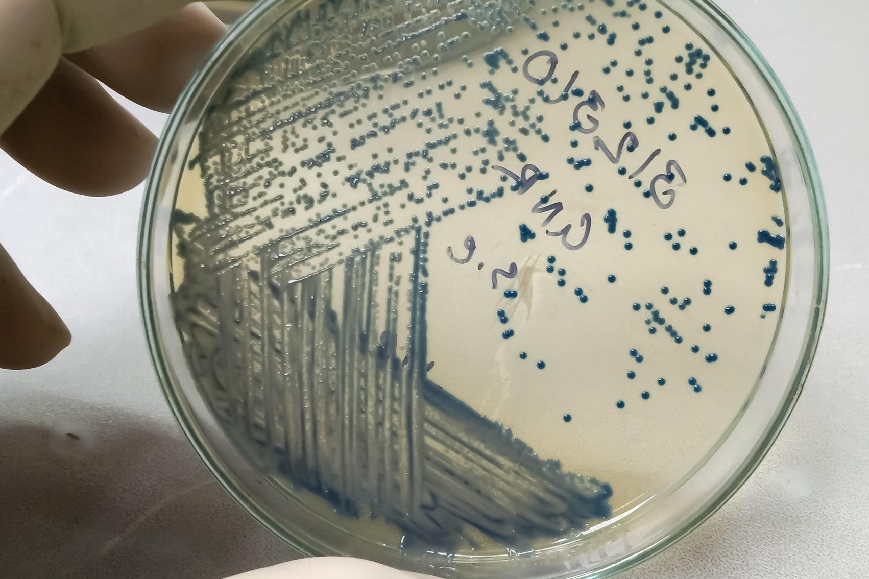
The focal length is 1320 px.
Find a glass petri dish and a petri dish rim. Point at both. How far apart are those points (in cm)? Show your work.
Glass petri dish: at (482, 258), depth ≈ 19.6 cm
Petri dish rim: at (753, 63), depth ≈ 19.0 cm
Offset across the image ≈ 4.8 cm
Depth offset = 19.6 - 19.0 = 0.6 cm
Distance = √(offset across the image² + depth offset²) = √(4.8² + 0.6²) = 4.8 cm
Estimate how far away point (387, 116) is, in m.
0.193
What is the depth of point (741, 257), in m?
0.197
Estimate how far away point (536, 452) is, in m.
0.201
